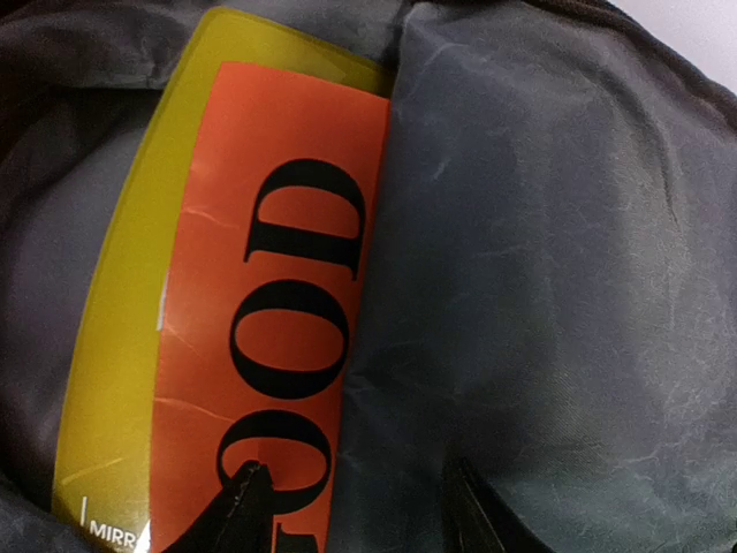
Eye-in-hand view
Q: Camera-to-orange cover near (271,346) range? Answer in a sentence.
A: It's about 3.8 inches away.
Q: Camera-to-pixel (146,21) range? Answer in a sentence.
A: It's about 4.5 inches away.
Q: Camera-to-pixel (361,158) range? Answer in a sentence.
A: It's about 4.1 inches away.
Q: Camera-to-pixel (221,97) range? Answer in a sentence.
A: It's about 3.7 inches away.
